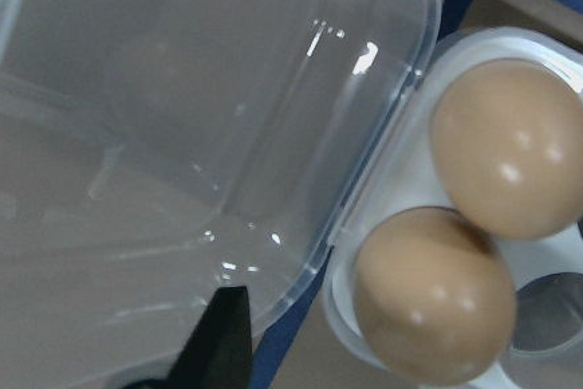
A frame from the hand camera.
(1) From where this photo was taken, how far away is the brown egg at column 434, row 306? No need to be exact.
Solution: Approximately 15 cm.
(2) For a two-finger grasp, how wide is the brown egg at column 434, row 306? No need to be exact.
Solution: I'd say 4 cm.
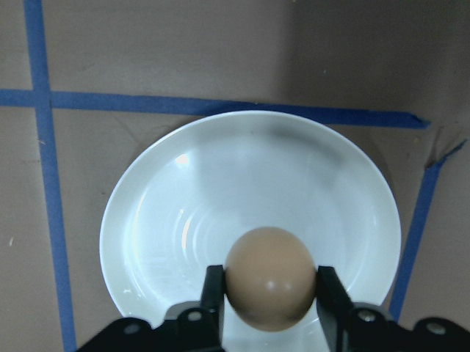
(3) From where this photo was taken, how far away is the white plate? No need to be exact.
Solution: Approximately 20 cm.
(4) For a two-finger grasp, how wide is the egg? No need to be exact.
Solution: I'd say 4 cm.
